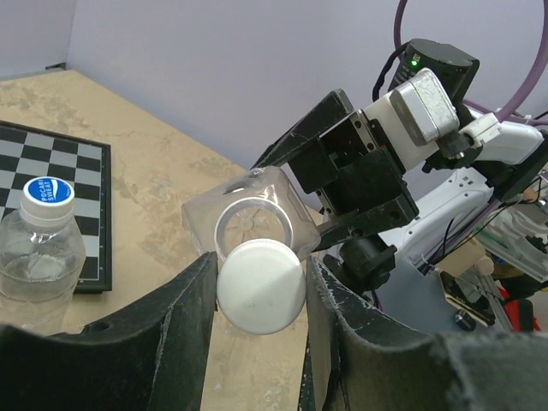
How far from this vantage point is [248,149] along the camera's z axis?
827mm

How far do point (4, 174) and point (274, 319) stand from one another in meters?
0.49

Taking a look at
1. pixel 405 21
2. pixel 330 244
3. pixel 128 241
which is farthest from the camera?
pixel 405 21

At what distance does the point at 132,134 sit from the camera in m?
0.70

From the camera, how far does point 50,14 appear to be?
2.297ft

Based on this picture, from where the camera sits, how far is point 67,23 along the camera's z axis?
75.4cm

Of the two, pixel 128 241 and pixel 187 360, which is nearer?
pixel 187 360

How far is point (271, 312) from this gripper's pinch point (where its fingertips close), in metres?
0.02

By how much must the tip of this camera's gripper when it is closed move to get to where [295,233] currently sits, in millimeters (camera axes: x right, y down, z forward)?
(18, -9, 58)

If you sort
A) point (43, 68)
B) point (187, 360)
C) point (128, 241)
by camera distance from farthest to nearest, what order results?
point (43, 68) > point (128, 241) > point (187, 360)

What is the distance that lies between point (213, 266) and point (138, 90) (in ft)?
2.65

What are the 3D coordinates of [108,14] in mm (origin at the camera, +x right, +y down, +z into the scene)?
(-387, -437, 746)

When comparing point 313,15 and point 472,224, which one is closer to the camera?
point 313,15

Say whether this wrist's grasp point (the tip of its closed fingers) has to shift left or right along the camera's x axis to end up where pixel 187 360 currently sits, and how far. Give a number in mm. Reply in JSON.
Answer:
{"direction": "left", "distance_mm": 19}

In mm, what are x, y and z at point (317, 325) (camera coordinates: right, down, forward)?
(12, 36, 103)

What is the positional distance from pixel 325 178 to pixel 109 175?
15.89 inches

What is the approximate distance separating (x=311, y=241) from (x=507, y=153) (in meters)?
0.40

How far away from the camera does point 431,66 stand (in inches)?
10.67

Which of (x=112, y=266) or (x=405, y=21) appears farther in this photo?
(x=405, y=21)

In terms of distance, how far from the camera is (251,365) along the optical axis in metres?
0.44

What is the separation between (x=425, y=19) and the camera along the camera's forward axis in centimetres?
63.6

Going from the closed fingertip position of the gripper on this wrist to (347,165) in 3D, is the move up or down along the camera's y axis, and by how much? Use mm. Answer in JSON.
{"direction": "up", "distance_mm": 62}

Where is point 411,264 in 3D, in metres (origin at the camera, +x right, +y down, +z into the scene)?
(0.344, 0.146, 0.868)

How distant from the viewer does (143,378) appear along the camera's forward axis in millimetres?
66

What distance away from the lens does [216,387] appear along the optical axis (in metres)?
0.40

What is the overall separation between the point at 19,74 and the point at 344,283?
77.9 cm

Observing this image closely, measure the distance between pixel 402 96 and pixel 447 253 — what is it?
730mm
